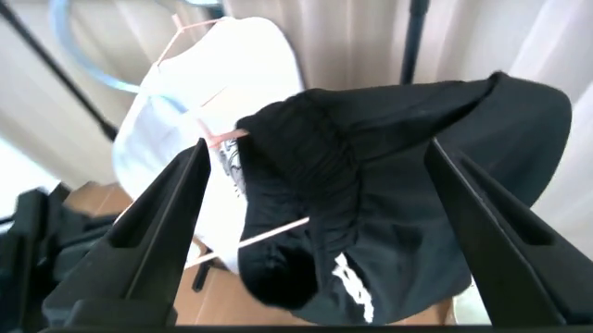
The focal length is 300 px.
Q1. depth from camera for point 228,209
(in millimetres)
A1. 832

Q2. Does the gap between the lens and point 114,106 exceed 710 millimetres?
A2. yes

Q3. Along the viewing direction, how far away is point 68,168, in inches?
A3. 60.8

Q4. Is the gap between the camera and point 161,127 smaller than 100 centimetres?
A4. yes

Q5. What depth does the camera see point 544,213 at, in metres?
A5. 0.990

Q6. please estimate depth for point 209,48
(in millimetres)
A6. 715

